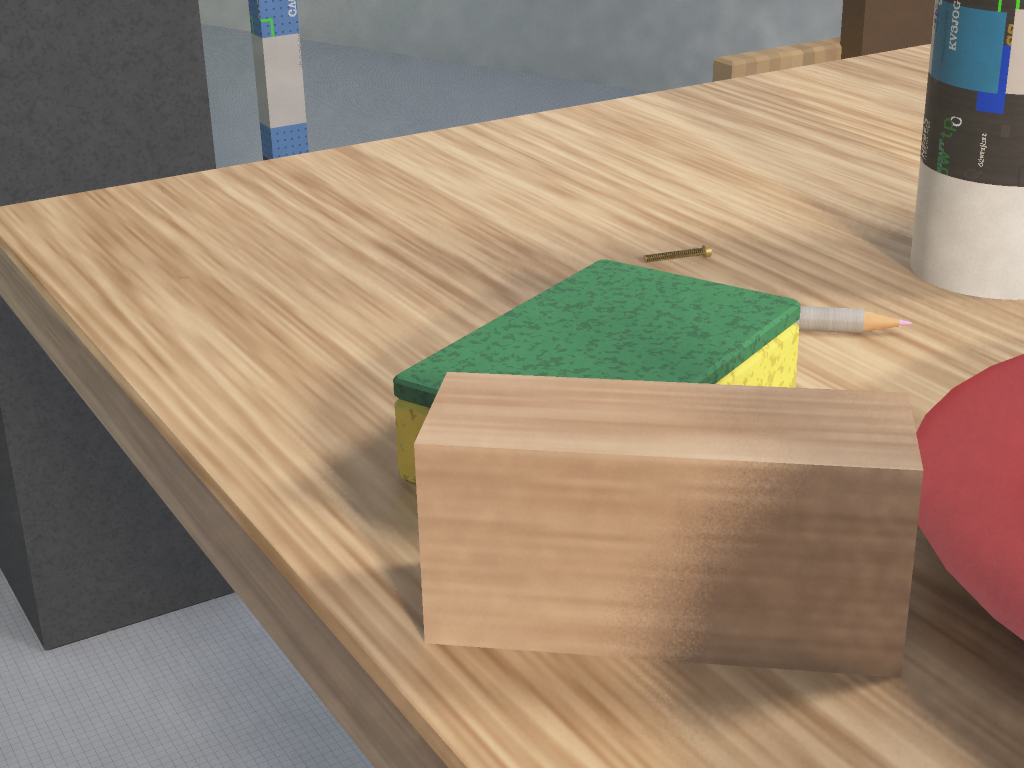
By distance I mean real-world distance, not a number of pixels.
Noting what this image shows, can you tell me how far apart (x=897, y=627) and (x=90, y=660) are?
128.3cm

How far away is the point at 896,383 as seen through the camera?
455mm

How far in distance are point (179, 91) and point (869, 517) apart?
1.152m

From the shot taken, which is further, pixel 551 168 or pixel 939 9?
pixel 551 168

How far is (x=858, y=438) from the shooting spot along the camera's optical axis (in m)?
0.314

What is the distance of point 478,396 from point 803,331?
0.189 meters

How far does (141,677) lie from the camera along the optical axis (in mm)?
1452

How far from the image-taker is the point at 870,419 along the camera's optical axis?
0.322 m

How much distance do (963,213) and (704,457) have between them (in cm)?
24.3

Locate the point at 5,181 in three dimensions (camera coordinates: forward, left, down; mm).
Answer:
(1306, 439, -176)

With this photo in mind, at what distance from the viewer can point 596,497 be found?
1.031 feet

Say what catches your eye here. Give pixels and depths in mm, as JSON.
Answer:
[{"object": "block", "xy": [669, 521], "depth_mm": 314}]

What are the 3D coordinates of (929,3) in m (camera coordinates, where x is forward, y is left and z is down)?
(1.786, -0.495, -0.451)

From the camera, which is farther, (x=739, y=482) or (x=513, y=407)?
(x=513, y=407)

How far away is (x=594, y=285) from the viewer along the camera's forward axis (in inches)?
17.67

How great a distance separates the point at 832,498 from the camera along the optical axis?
30.6 cm

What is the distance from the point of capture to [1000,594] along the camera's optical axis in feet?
1.044

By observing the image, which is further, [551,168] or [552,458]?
[551,168]
